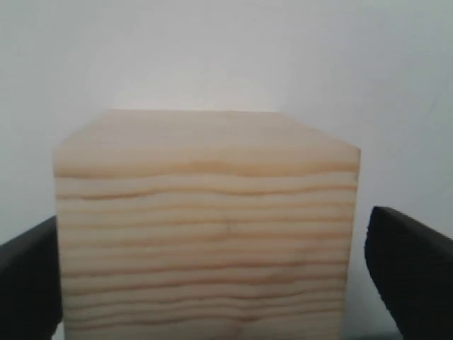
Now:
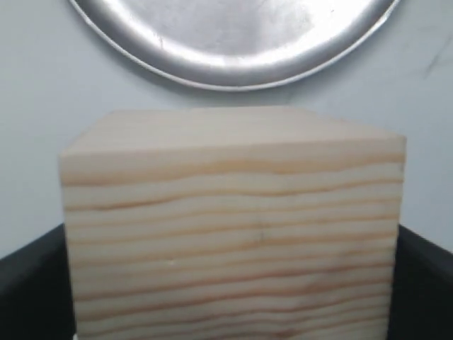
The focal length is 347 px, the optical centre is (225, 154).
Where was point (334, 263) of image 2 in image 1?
moved
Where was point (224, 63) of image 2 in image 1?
out of view
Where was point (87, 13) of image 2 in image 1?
out of view
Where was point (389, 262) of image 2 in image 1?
moved
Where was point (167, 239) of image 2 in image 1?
moved
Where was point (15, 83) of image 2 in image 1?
out of view
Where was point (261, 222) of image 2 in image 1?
moved
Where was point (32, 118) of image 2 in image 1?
out of view
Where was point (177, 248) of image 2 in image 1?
moved
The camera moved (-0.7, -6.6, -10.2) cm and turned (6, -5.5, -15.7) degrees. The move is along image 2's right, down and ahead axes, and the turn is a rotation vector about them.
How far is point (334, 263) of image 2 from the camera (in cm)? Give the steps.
Same point in image 1: it moved, so can't triangulate
Depth ~ 7.9 cm
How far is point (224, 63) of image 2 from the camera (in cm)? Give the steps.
Same point in image 1: out of view, so can't triangulate
Depth ~ 24.9 cm
